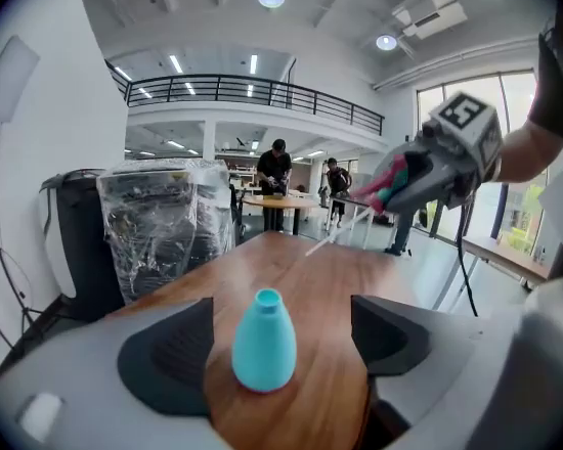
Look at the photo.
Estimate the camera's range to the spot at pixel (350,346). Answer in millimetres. 209
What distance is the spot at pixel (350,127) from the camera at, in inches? 143.1
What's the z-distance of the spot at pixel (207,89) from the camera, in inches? 114.4
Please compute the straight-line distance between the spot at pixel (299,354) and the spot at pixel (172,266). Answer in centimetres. 46.7
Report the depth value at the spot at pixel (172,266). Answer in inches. 17.6
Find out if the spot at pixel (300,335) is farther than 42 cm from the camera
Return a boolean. False
